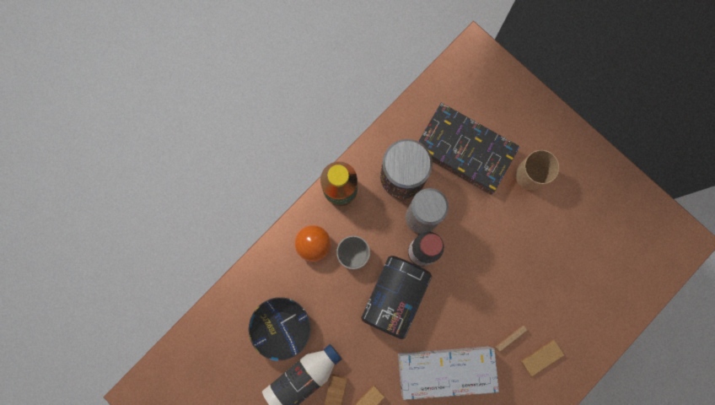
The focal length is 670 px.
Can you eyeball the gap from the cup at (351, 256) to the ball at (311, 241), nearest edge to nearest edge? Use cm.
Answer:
approximately 1.1 cm
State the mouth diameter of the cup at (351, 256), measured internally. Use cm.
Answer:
approximately 4.8 cm
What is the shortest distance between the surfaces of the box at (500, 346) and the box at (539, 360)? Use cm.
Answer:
approximately 3.3 cm
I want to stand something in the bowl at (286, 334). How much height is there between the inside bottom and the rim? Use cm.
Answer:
approximately 3.2 cm
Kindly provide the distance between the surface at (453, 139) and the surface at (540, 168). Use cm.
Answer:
approximately 15.5 cm
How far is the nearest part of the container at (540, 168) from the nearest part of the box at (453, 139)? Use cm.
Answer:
approximately 1.4 cm
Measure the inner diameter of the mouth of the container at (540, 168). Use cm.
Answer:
approximately 5.0 cm
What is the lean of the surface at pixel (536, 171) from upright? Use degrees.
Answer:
approximately 90°
